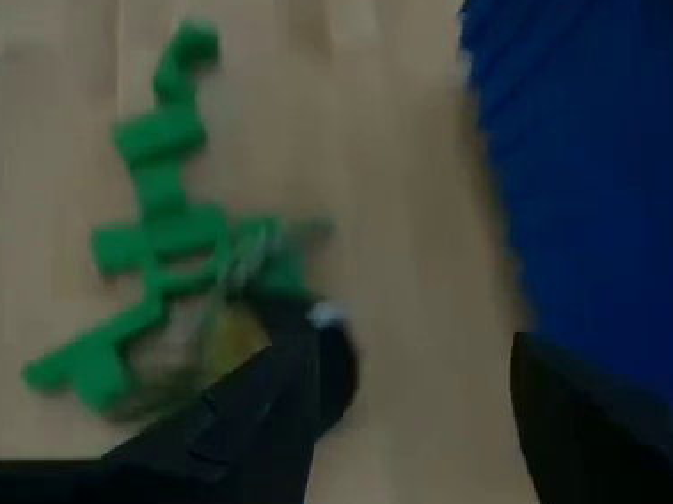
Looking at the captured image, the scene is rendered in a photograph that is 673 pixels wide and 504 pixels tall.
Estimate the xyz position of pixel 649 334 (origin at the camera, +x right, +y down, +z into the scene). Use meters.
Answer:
(0.155, 0.041, 0.279)

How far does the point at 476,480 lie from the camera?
1.287 feet

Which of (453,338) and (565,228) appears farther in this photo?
(453,338)

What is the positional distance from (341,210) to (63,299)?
20.6 cm

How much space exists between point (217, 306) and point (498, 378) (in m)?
0.209

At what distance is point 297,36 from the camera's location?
496mm

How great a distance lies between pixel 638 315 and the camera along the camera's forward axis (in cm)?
28.4

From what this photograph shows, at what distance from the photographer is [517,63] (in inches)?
14.16

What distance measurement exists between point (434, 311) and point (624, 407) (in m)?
0.360

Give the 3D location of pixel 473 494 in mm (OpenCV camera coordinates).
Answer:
(94, 166, 389)

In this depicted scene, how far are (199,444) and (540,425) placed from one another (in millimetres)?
55

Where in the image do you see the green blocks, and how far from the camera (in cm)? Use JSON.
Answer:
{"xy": [146, 263], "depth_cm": 40.1}

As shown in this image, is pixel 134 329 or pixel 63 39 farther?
pixel 63 39

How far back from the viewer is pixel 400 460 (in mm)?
391

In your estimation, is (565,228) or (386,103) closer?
(565,228)

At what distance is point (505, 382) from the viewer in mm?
418

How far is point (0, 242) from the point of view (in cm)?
40.5

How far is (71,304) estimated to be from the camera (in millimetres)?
398
